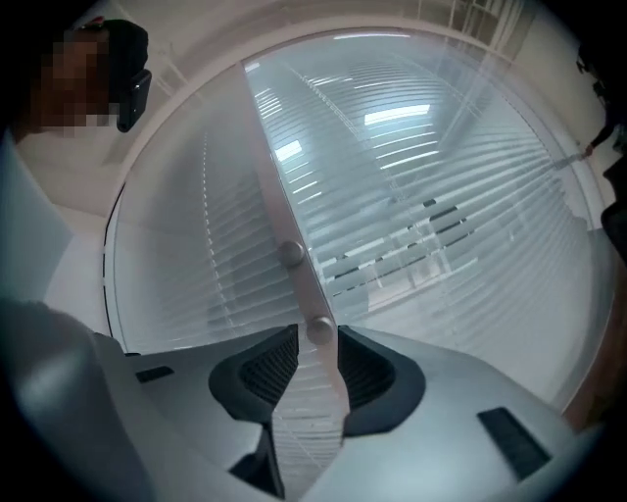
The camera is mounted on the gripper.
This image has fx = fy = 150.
[request] Quick one: depth of the point at (307, 378)?
[reply] Approximately 18.2 cm.
[request] Camera distance of the point at (222, 155)?
[reply] Approximately 27.5 cm.
[request] Let me know whether the point at (207, 195) is farther from the camera than 64 cm.
[reply] No.
[request] What distance is the point at (232, 226) from the camera at?
[reply] Approximately 24.4 cm.
[request] Where along the depth axis is the point at (298, 119), counting from the camera?
[reply] Approximately 22.9 cm.
[request] Please identify which of the point at (301, 245) and the point at (250, 180) is nearest the camera.
[reply] The point at (301, 245).
